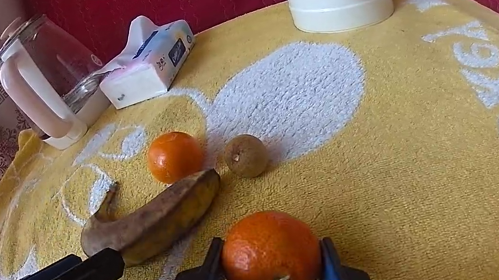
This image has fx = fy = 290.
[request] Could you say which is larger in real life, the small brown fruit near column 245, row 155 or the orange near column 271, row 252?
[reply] the orange
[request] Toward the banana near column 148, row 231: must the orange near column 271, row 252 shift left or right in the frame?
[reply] left
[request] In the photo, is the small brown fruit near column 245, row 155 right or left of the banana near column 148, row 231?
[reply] right
